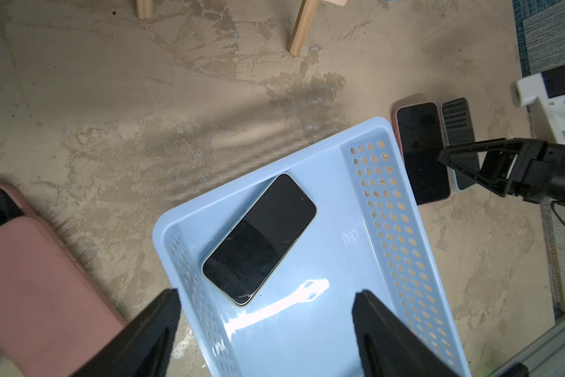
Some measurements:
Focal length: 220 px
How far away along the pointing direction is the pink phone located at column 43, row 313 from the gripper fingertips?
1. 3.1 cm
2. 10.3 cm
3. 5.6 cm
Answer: 3.
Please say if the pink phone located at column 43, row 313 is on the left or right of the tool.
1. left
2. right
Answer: 1.
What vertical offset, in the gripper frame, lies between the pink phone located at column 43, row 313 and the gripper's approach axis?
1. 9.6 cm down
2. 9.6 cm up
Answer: 1.
